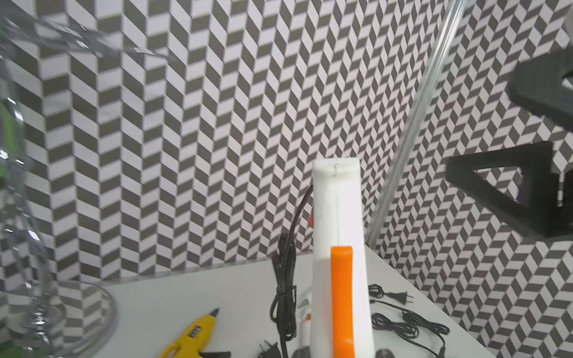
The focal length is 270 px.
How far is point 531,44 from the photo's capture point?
0.509m

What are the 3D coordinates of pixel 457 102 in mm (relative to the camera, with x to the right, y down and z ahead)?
(439, -182, 642)

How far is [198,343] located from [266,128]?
368 mm

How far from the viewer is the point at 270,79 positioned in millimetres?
520

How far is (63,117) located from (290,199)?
410 mm

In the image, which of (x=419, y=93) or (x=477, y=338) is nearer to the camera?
(x=477, y=338)

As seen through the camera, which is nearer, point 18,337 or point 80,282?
point 18,337

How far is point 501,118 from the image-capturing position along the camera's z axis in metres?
0.551

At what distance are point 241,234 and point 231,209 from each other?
6.9 cm

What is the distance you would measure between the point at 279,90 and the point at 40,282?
446 mm

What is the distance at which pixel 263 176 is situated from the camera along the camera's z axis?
59.6 centimetres

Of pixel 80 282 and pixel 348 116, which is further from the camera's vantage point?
pixel 348 116

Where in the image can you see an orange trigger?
[343, 310]

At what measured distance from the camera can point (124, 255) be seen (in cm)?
50.5

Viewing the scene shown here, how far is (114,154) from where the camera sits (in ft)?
1.476

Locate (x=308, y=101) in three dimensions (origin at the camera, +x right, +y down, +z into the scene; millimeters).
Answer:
(52, -152, 578)

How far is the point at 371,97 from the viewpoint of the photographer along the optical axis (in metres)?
0.657

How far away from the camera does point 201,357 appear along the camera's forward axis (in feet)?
1.189
